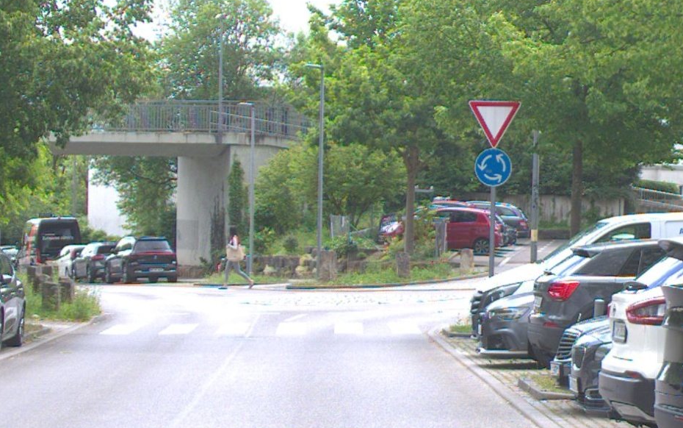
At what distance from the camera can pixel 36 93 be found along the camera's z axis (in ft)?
125

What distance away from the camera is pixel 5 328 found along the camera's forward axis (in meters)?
32.1

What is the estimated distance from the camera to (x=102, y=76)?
38.7 meters

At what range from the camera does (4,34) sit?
3810 cm

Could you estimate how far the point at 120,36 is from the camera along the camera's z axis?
39.0 meters

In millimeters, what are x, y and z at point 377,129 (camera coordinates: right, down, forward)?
(1070, -2443, 73385)

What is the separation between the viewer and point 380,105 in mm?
76780

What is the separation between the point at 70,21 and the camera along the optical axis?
131ft

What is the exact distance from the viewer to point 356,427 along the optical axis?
20.8 metres

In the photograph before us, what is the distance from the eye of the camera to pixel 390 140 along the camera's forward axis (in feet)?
241
